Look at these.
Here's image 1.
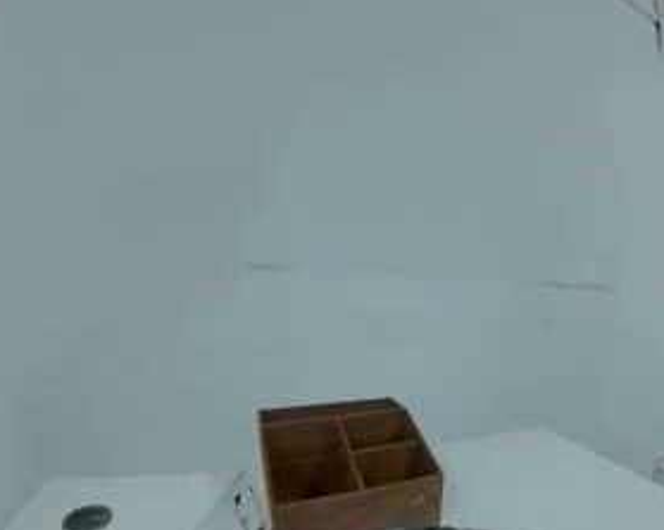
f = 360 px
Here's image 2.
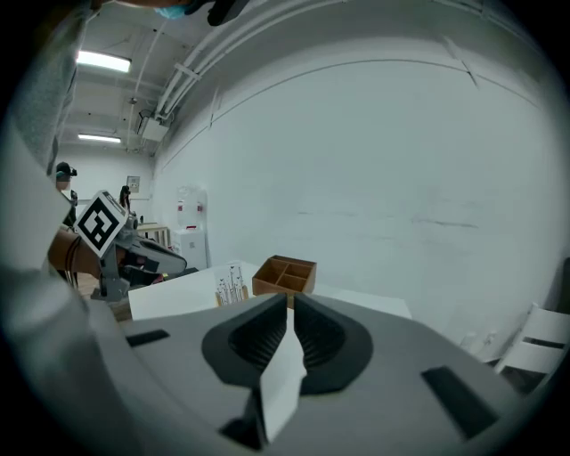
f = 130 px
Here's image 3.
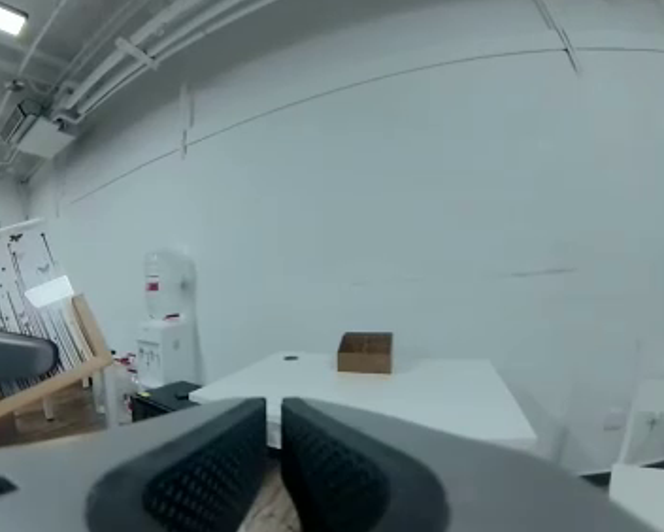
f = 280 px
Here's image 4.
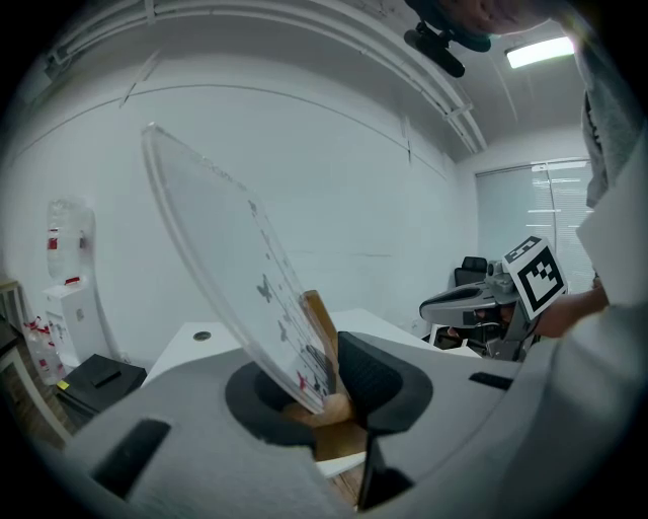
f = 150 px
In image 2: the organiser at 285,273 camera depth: 484 mm
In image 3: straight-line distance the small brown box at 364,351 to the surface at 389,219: 670 mm
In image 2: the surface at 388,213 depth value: 573 mm
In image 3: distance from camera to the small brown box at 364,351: 1073 mm
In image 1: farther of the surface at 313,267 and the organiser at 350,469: The surface at 313,267
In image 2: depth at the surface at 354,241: 666 mm
